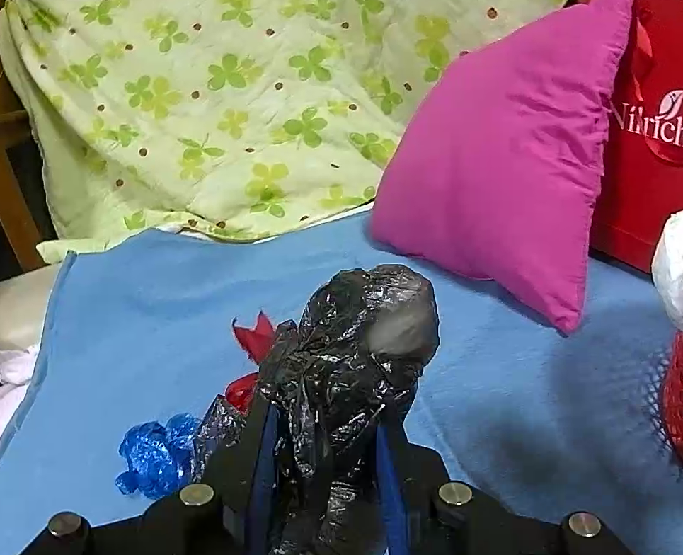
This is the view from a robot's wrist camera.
(1) Compared with the blue plastic scrap @ (153, 453), is the magenta pillow @ (504, 170) farther from the camera?
Solution: yes
(2) If you measured from the camera, would the crumpled black plastic bag @ (348, 382) or the green clover quilt @ (277, 28) be closer?
Solution: crumpled black plastic bag
(3) How much distance separates the camera from the blue blanket @ (150, 304) in m? Digits only.
Solution: 0.607
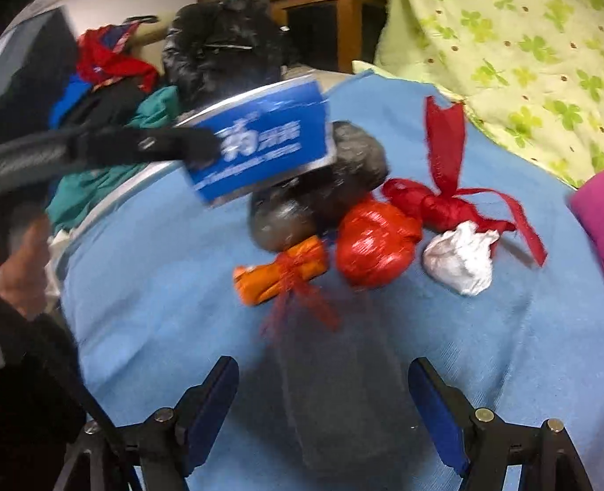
(4) Compared with the white wad @ (460, 262), is the dark grey bag @ (317, 195) farther from the camera?
Solution: yes
(5) If you measured from the camera, would the orange wrapper @ (281, 270) or the held box @ (264, 142) be closer?
Solution: held box
(6) How much distance separates the camera from the spot at pixel (138, 214) in m? Digits only.
Solution: 0.316
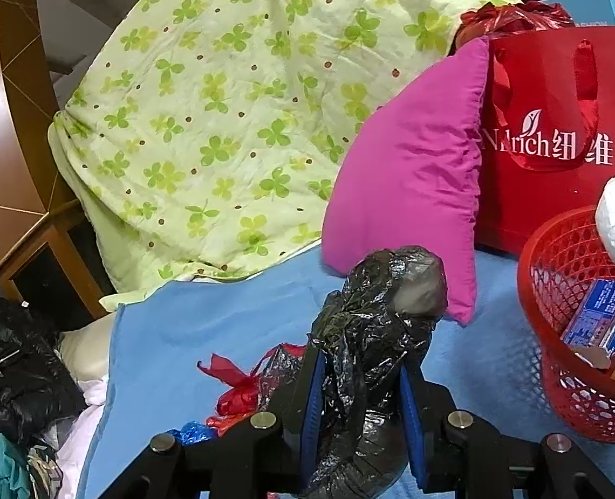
(7) Compared with the crumpled black plastic bag @ (373, 367), is the blue sheet @ (227, 324) farther from the camera?
Solution: yes
(8) If you measured from the camera, would the spot at pixel (567, 43) or the spot at pixel (97, 450) be closer?
Solution: spot at pixel (567, 43)
(9) How much distance separates the camera from the spot at pixel (416, 310) in m? Digits only.
Solution: 0.120
